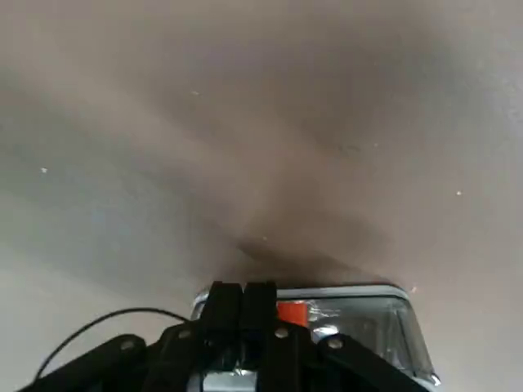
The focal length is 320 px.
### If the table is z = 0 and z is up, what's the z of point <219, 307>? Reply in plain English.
Measured up from the table, point <219, 307> is at 4.8 cm.

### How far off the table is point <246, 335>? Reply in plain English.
Relative to the table, the height of point <246, 335> is 6.0 cm.

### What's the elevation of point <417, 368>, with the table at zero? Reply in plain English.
Point <417, 368> is 4.3 cm above the table.

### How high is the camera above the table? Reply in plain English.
The lens's height over the table is 11.5 cm.

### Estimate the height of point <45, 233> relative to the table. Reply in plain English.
Point <45, 233> is 0.0 cm above the table.

